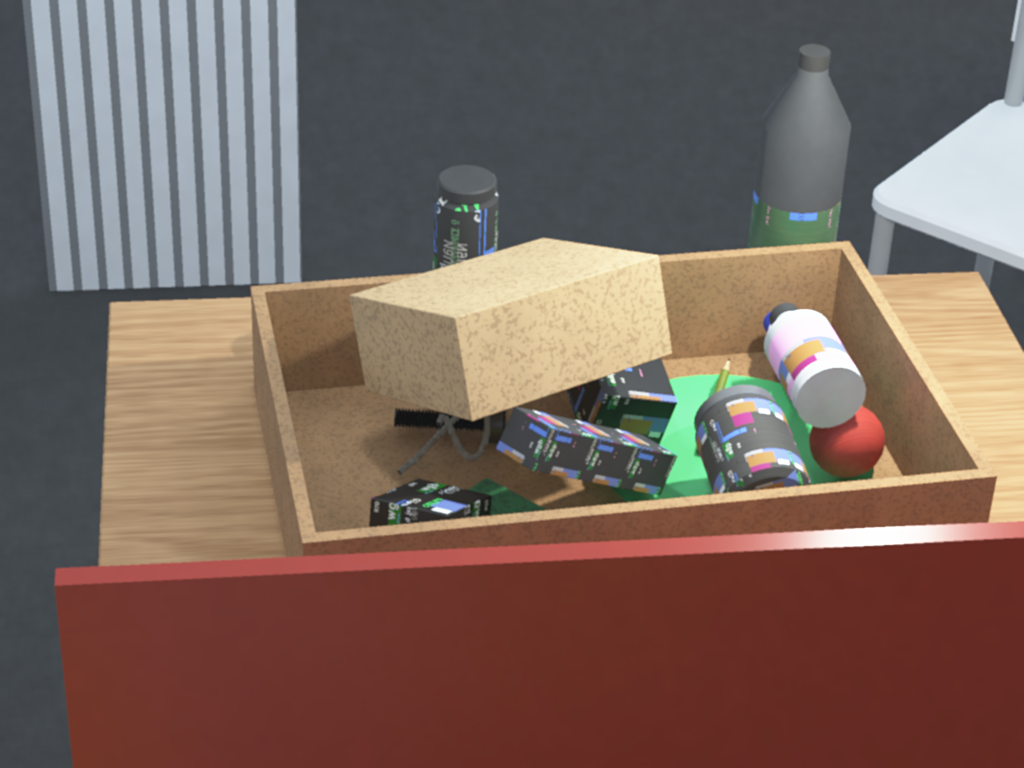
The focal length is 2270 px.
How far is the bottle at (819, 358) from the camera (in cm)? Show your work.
Real size ≈ 6.4 cm
Opposite edges: (780, 380), (842, 346)
Apparent size = √((842 - 780)² + (380 - 346)²) = 71 px
Distance = focal length × real size / apparent size = 2270 × 6.4 / 71 = 204.6 cm
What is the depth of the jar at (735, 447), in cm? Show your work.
Real size ≈ 8.3 cm
Opposite edges: (702, 459), (789, 428)
Apparent size = √((789 - 702)² + (459 - 428)²) = 92 px
Distance = focal length × real size / apparent size = 2270 × 8.3 / 92 = 204.8 cm
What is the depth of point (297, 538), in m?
1.884
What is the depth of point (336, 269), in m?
3.868
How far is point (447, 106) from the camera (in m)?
4.382
